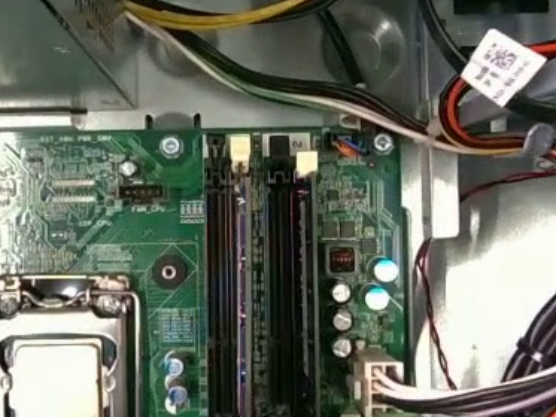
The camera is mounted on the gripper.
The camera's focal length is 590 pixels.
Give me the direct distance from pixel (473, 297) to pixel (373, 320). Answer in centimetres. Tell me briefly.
As the crow flies, pixel (473, 297) to pixel (373, 320) is 4.8 centimetres.
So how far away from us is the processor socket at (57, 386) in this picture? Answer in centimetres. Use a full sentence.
From the viewpoint of this photo, the processor socket at (57, 386) is 19.2 centimetres away.
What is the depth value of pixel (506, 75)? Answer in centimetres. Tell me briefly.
In camera coordinates, pixel (506, 75) has a depth of 13.9 centimetres.
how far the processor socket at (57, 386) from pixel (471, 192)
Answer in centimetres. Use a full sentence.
From the processor socket at (57, 386) to pixel (471, 192) it is 16.2 centimetres.
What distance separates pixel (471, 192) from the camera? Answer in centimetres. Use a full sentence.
The distance from the camera to pixel (471, 192) comes out to 22.4 centimetres.
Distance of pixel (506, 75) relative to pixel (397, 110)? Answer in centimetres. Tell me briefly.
The straight-line distance between pixel (397, 110) and pixel (506, 75) is 6.3 centimetres.
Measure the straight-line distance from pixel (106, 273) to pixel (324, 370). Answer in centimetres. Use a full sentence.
Pixel (324, 370) lies at a distance from pixel (106, 273) of about 8.1 centimetres.
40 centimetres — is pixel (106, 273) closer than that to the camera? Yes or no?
yes
